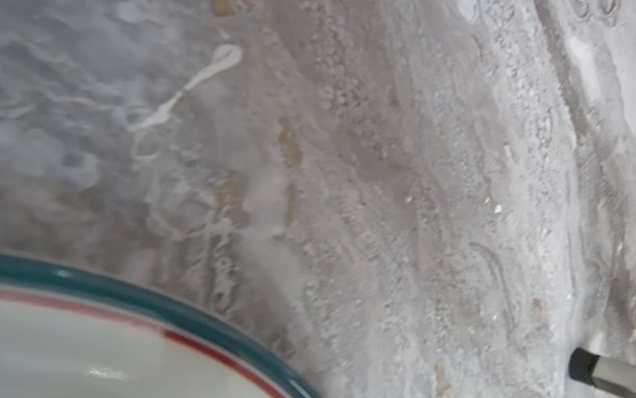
closer one (the spot at pixel 455,318, the spot at pixel 109,52): The spot at pixel 109,52.
camera range to the spot at pixel 415,148: 14 cm.
the spot at pixel 559,0 distance to camera: 17 cm.
sensor-to-spot at pixel 597,30 distance: 18 cm.
distance from camera to the spot at pixel 600,256: 20 cm.
distance camera to the spot at pixel 57,116: 10 cm.
the spot at pixel 57,116 to the spot at pixel 597,30 dist: 21 cm.
